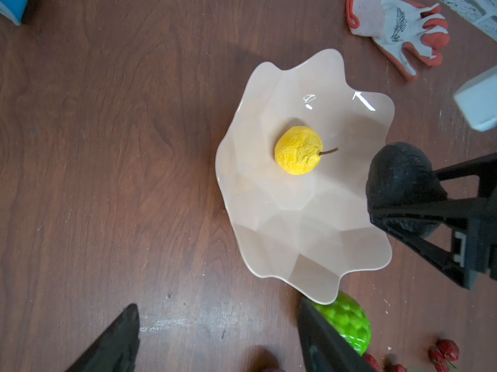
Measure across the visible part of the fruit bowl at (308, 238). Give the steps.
Physical size ~ 23.5 cm
Edges: (302, 292), (306, 60)
Size in pixels = sqrt((306 - 302)**2 + (292 - 60)**2) = 232 px
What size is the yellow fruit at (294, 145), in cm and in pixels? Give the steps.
Physical size ~ 5.2 cm
Edges: (283, 134), (315, 166)
Size in pixels = sqrt((315 - 283)**2 + (166 - 134)**2) = 45 px
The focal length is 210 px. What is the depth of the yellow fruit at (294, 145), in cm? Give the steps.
Depth = focal length * physical size / size in pixels = 210 * 5.2 / 45 = 24.3 cm
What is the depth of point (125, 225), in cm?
22.3
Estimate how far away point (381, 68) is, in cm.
34.1
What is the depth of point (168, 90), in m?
0.237
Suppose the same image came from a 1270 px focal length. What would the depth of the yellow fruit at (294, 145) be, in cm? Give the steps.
Depth = focal length * physical size / size in pixels = 1270 * 5.2 / 45 = 146.8 cm
